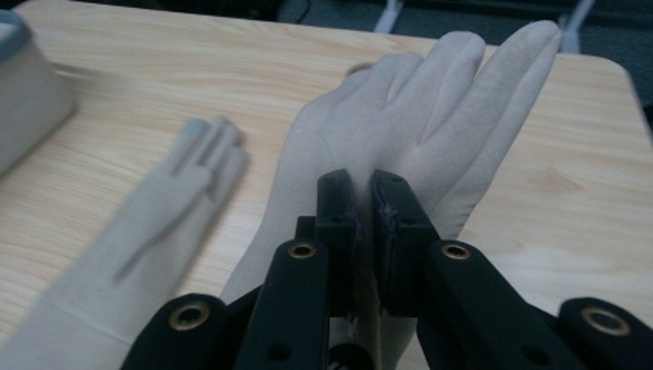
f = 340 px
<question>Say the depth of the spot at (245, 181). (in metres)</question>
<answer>0.283 metres.</answer>
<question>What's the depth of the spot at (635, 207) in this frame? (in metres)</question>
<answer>It's 0.249 metres away.</answer>
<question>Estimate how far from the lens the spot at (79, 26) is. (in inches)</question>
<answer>Estimated at 17.8 inches.</answer>
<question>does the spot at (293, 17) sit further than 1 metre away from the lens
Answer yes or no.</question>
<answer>yes</answer>
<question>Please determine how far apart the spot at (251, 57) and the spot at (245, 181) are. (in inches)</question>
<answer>I get 7.2 inches.</answer>
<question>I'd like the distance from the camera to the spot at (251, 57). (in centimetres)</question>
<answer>Roughly 39.2 centimetres.</answer>
